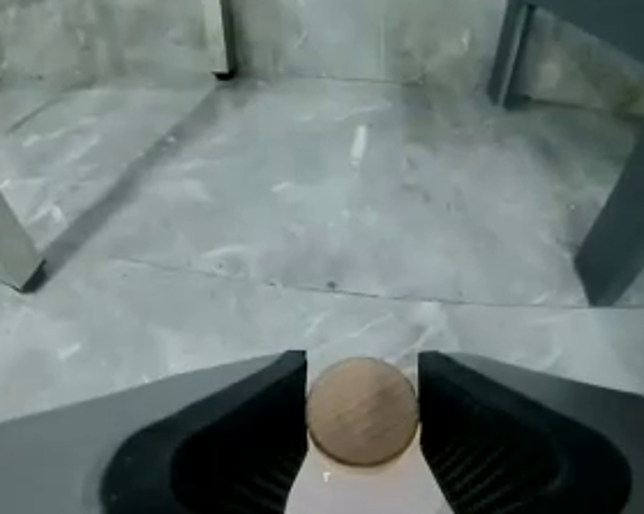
The floor near (x=324, y=203) is less than 630 mm from camera, true? (Y/N) Y
The spot at (x=65, y=56) farther than the spot at (x=395, y=250) by (mm)? 306 mm more distance.
How much distance separates the camera from the spot at (x=328, y=125) (mm)? Its depth is about 419 mm.
Check whether the distance from the camera to the spot at (x=580, y=333) exceeds 120 mm. (Y/N) Y
What's the distance from my viewpoint to the spot at (x=111, y=132) (mm)? It's roughly 431 mm from the lens.
Is distance camera to the spot at (x=105, y=130) smaller than 940 mm? (Y/N) Y
What's the spatial distance between the spot at (x=105, y=130) and the floor near (x=324, y=203) (mm)? My estimate is 349 mm.
What's the z-distance of the spot at (x=308, y=40) from the camera (mm)? It's about 486 mm away.
